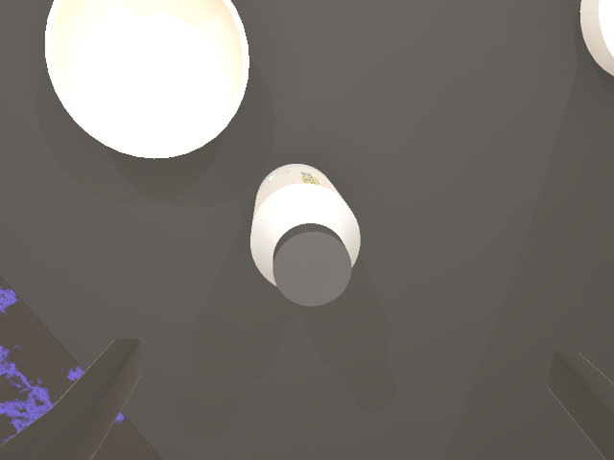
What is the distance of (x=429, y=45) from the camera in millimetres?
286

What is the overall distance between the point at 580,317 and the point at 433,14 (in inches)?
8.88

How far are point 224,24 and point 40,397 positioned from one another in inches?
53.49

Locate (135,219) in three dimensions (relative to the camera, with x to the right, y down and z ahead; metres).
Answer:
(-0.105, -0.006, 0.300)

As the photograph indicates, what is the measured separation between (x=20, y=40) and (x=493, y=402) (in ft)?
1.244

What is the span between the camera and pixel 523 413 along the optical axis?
356 millimetres

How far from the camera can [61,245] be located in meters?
0.301

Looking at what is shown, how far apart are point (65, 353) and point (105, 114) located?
3.942 feet

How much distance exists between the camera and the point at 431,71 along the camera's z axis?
0.290 metres

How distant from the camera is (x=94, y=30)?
26.0cm

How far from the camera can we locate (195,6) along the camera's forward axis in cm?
26.1

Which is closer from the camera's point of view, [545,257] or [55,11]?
[55,11]

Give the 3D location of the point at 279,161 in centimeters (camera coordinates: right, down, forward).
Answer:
(-1.7, -4.2, 29.7)

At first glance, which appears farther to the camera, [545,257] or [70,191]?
[545,257]

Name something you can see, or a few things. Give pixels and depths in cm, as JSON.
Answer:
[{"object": "bowl", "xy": [148, 70], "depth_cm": 27.5}, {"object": "bottle", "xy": [303, 235], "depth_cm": 18.3}]

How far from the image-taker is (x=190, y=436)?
1.121ft

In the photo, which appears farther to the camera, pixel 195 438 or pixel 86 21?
pixel 195 438

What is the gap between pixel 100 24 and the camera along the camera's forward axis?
26.1 cm
